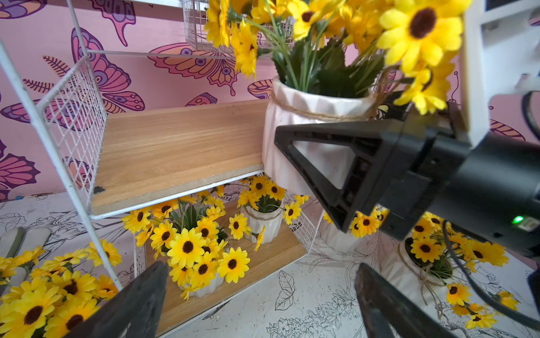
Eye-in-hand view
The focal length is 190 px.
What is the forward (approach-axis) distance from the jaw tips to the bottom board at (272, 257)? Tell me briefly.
Roughly 195 millimetres ahead of the tips.

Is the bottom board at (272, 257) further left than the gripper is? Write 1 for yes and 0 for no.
0

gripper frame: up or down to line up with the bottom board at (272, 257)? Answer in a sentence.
The gripper should go down.

